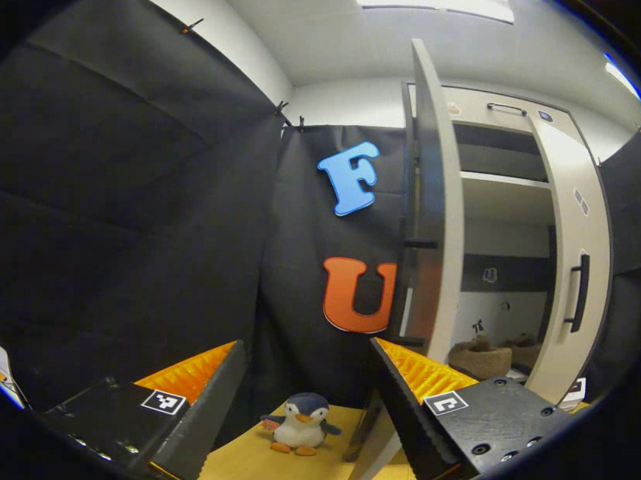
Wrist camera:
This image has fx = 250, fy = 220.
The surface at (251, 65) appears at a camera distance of 1353 mm.
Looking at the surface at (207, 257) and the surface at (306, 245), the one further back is the surface at (306, 245).
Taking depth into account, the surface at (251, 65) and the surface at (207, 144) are 1299 mm apart.
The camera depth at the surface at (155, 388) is 73 mm.
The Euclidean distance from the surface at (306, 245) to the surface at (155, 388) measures 943 mm.
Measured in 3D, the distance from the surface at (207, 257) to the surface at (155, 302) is 249 mm.
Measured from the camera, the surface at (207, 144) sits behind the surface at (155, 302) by 131 mm.
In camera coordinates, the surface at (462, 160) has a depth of 613 mm.
